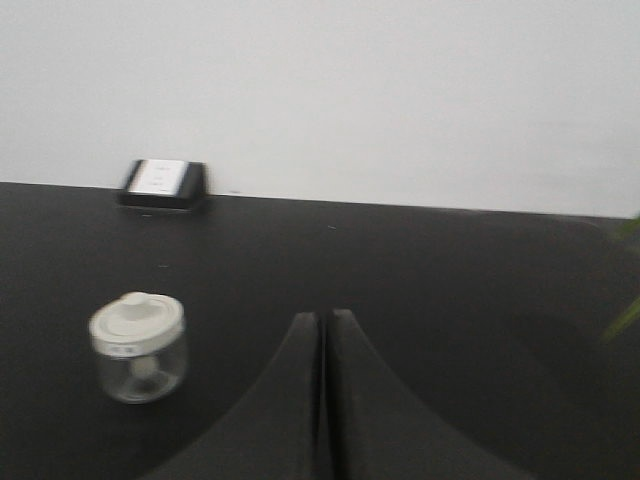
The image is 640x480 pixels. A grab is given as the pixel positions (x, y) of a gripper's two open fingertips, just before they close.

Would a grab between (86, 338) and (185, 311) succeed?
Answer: Yes

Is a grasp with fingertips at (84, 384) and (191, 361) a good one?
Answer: No

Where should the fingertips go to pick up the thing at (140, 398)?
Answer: [[87, 339], [187, 315]]

